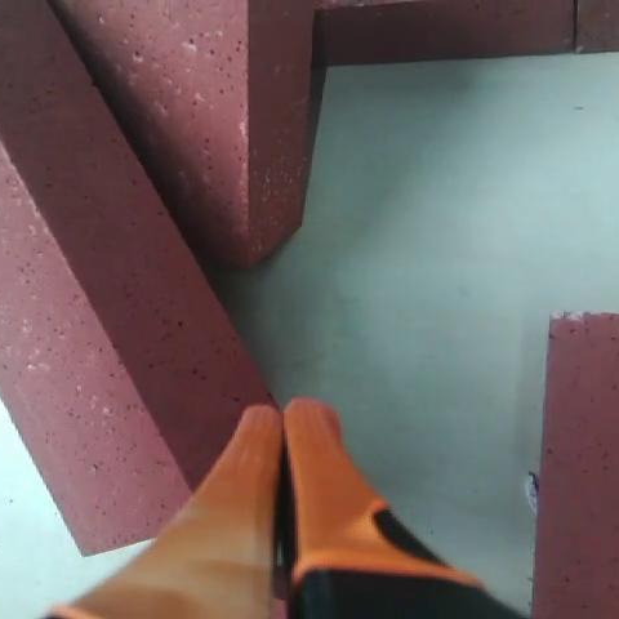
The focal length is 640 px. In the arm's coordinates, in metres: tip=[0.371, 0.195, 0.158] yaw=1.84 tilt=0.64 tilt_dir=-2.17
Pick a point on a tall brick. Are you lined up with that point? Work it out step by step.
Tall brick: at (204, 80)
Spot straight below the gripper: (452, 399)
Gap right in the image ~ -0.070 m
Gap up in the image ~ 0.116 m
Image right, in the arm's axes = (cos(yaw), sin(yaw)) = (cos(1.84), sin(1.84)) = (-0.266, 0.964)
Image up, in the arm's axes = (-sin(yaw), cos(yaw)) = (-0.964, -0.266)
Move = gap right * image right + gap up * image up = -0.070 * (-0.266, 0.964) + 0.116 * (-0.964, -0.266) = (-0.093, -0.098) m
Target = tip + move = (0.371, 0.195) + (-0.093, -0.098) = (0.278, 0.097) m
Length of the move = sqrt((-0.093)**2 + (-0.098)**2) = 0.135 m
Lined up (within 0.02 m)? 0.135 >= 0.02, so no
